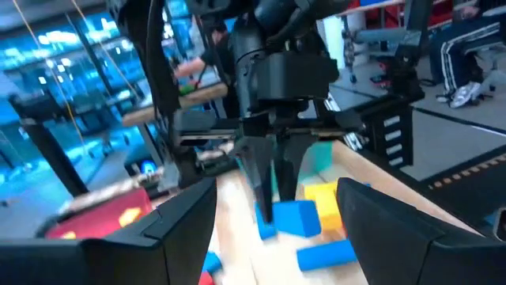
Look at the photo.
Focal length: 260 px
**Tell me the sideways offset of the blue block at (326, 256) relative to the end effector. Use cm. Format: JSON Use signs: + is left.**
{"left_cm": -7.9}

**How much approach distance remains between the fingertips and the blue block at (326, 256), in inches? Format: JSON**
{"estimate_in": 6.2}

